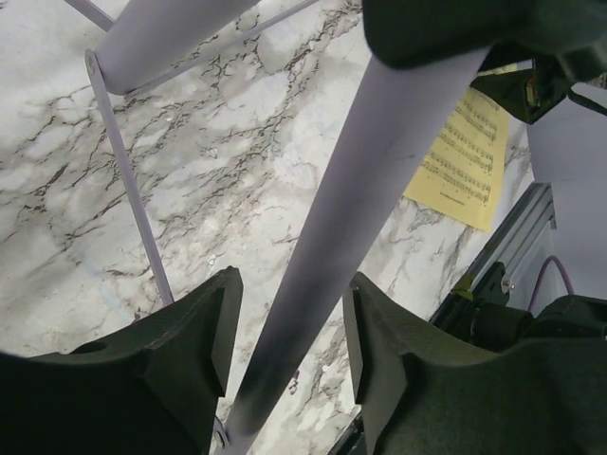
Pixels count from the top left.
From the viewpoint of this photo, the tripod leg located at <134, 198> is 20.9 centimeters away.
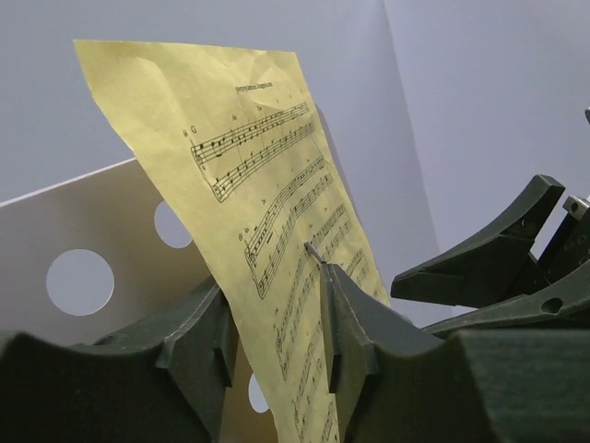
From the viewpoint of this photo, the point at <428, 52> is 64.8 centimeters away.
